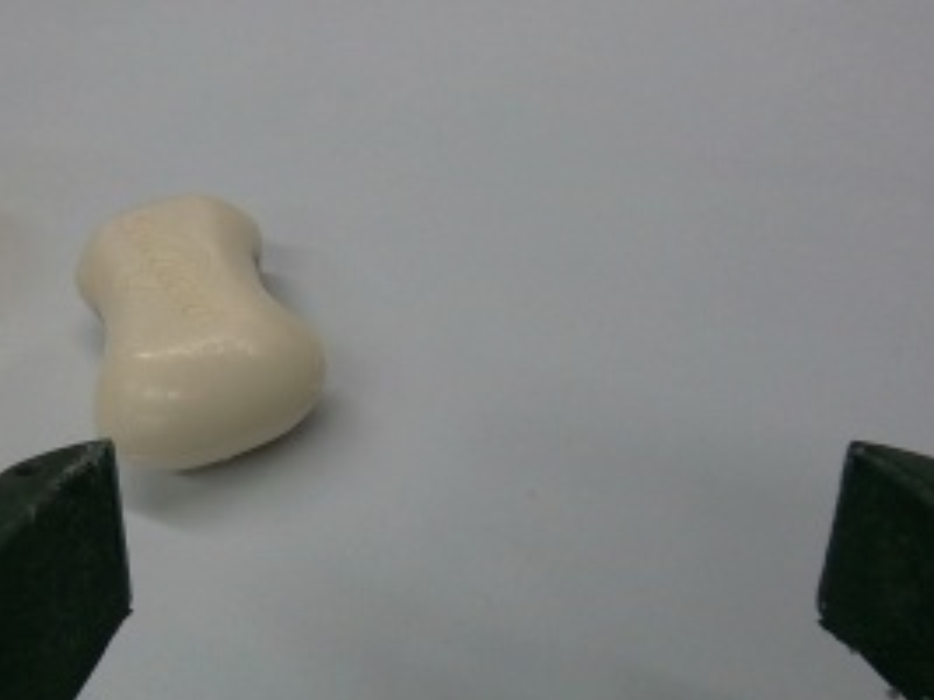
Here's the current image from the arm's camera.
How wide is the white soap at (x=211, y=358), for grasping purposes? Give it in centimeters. 4.0
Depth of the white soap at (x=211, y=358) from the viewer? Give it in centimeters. 15.6
